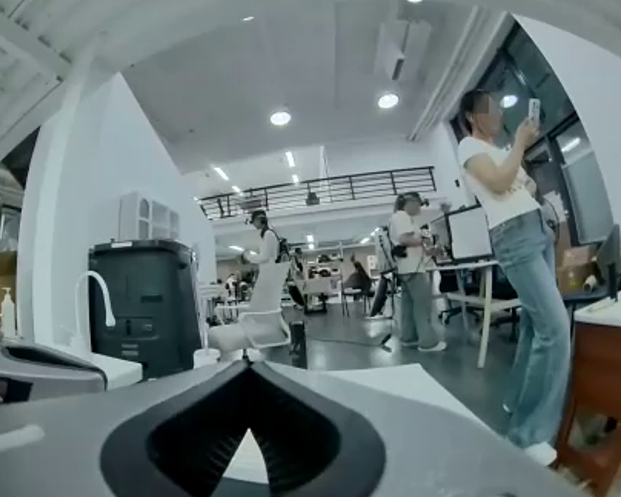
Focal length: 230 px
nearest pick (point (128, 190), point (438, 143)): point (128, 190)
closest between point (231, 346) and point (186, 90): point (231, 346)
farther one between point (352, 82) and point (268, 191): point (268, 191)
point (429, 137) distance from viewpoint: 6.2 metres
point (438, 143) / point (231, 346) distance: 7.0 metres
